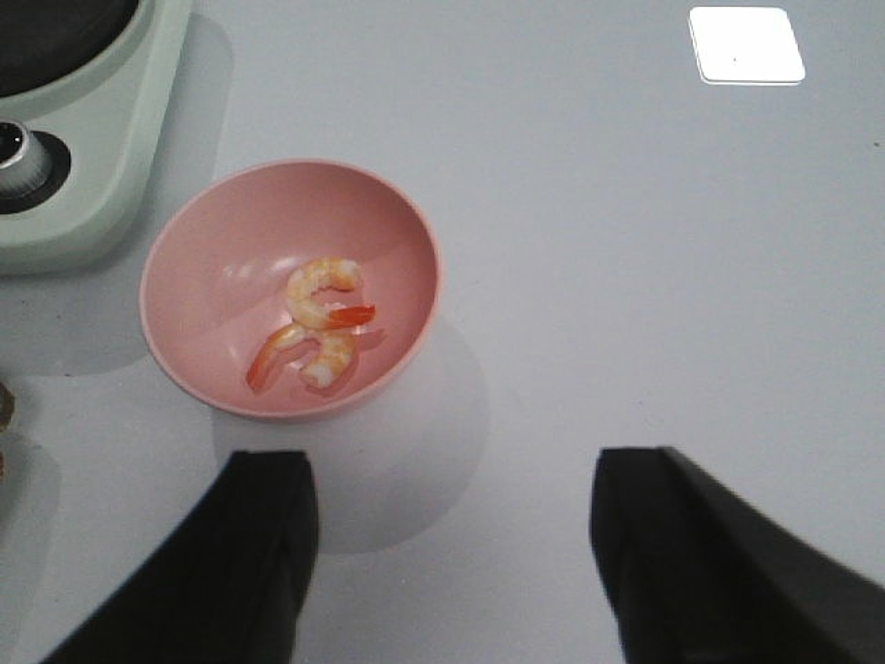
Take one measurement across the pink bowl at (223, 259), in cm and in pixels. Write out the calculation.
Real span ~ 13.2 cm
Edges: (140, 291), (439, 291)
Span in pixels = 439 - 140 = 299 px
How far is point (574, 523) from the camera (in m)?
0.318
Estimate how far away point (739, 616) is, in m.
0.076
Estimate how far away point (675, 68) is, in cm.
45.5
